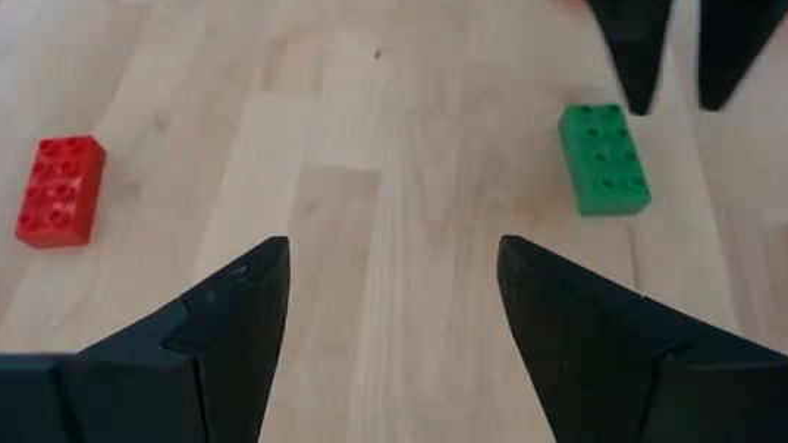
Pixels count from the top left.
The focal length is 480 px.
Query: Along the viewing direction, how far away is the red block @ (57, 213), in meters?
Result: 0.26 meters from the camera.
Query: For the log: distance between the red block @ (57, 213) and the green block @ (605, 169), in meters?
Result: roughly 0.30 meters
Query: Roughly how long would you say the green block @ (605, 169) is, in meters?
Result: Probably 0.07 meters.
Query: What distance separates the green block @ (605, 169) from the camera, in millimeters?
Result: It's roughly 261 millimeters from the lens.
